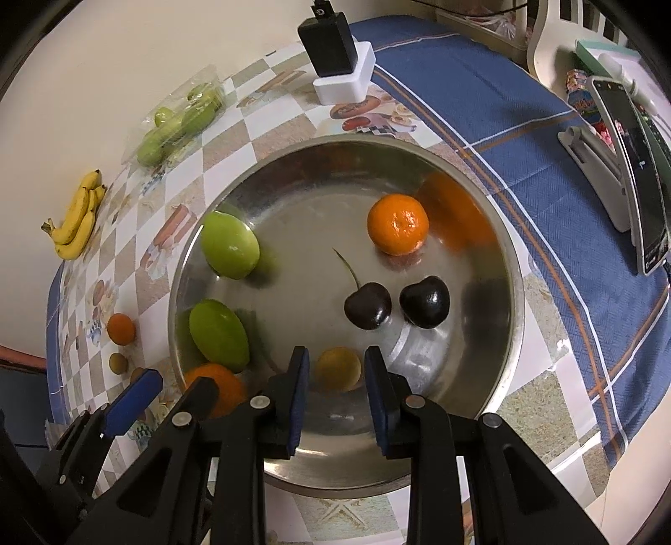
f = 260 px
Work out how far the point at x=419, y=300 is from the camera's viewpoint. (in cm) 13.2 cm
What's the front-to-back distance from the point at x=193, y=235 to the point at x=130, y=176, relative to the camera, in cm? 15.8 cm
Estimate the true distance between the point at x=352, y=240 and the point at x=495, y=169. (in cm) 13.0 cm
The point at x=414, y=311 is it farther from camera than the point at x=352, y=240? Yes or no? no
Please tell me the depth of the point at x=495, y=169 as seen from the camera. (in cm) 15.6 cm
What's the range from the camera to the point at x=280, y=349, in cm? 17.2 cm
